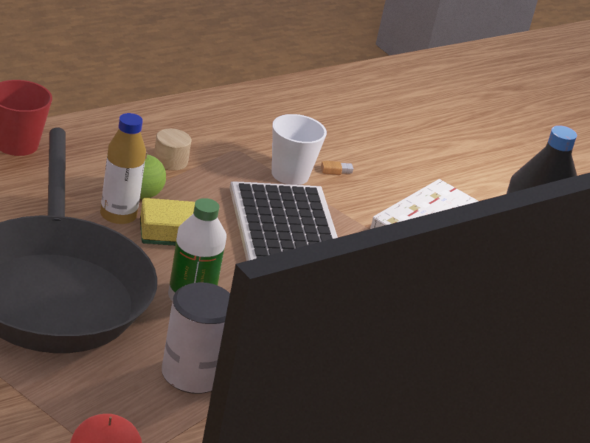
distance from camera to the plug @ [335, 167]? 2.19m
I'm checking: the bottle @ [124, 171] further than 1m from the camera? Return a boolean. true
From the camera's point of view, is the spot at [462, 162] or the pan @ [68, 275] farther away? the spot at [462, 162]
Let me know the depth of the cylinder @ [172, 148]. 2.11m
If I drew a straight line from the bottle @ [124, 171] to the cylinder @ [172, 148], how long would it be? 0.17m
